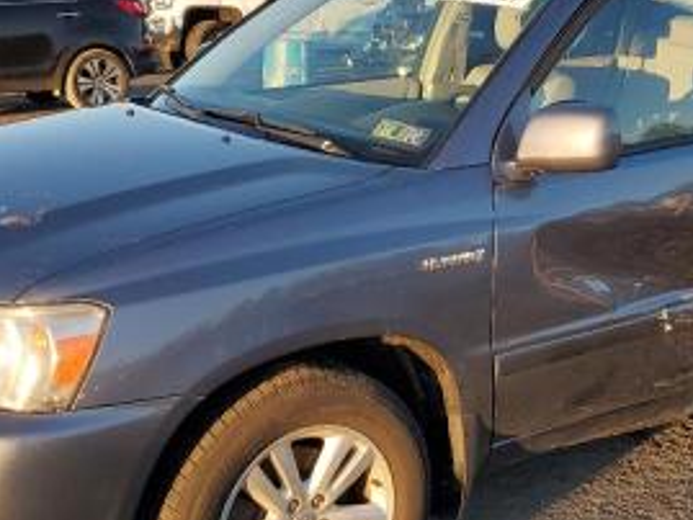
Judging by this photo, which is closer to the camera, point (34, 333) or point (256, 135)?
point (34, 333)

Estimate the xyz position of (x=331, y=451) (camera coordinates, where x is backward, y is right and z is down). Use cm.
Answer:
(-319, -4, 49)

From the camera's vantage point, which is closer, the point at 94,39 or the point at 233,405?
the point at 233,405

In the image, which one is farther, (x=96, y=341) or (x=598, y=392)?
(x=598, y=392)

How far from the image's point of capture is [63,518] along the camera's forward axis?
2831 mm

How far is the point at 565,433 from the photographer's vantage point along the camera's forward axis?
12.1 ft

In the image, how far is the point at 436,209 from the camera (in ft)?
10.8

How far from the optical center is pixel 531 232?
11.3 ft

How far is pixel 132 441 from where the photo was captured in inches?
112

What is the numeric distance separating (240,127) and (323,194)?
753 millimetres

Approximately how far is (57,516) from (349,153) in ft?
4.19

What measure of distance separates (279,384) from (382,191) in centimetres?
58

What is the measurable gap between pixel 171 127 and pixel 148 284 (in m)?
1.16

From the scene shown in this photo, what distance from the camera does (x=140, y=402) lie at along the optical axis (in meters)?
2.84

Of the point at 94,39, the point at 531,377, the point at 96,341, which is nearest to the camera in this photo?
the point at 96,341

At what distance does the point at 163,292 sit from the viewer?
2.88 meters

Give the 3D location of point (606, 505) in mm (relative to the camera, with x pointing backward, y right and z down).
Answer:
(-4146, 872, 825)

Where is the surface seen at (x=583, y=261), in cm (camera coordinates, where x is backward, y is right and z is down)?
(-355, 67, 0)

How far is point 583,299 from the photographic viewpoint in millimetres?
3574

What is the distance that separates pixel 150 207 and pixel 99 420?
606 mm

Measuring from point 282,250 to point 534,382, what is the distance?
91 cm

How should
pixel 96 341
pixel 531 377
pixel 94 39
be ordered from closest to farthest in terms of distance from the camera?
pixel 96 341 → pixel 531 377 → pixel 94 39

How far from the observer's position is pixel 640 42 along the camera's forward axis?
3.81 meters
